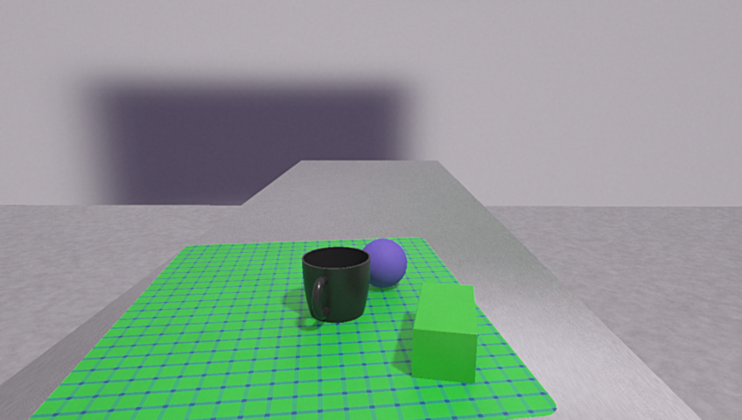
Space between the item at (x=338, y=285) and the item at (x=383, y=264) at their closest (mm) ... 22
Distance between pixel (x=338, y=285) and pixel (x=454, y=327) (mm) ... 148
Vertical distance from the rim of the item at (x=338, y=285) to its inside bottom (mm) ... 61
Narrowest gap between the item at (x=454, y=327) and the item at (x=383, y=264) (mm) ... 81
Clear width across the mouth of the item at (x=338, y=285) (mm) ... 77
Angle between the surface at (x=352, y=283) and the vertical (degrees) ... 3
